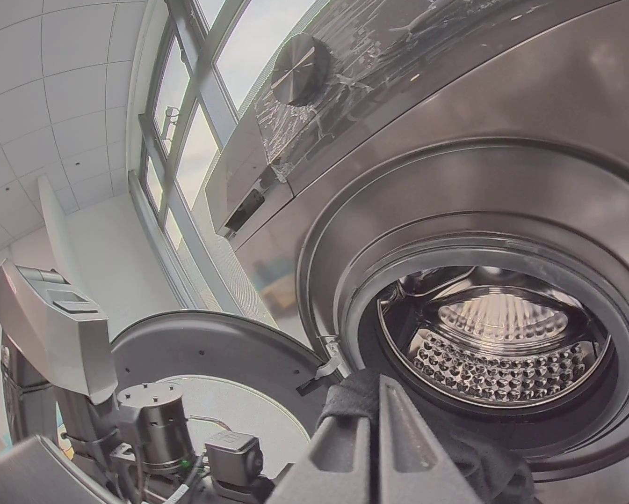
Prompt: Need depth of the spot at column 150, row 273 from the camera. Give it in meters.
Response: About 3.269 m.

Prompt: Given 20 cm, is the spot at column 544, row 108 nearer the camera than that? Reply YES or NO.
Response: YES

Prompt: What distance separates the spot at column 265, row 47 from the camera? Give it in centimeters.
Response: Roughly 100.5 cm.

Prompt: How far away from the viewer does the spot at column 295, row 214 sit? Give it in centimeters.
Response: The depth is 25.6 cm.

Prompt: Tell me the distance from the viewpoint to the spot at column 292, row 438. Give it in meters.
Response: 0.308 m or so.

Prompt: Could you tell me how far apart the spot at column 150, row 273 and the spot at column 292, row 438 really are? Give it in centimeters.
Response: roughly 377.4 cm

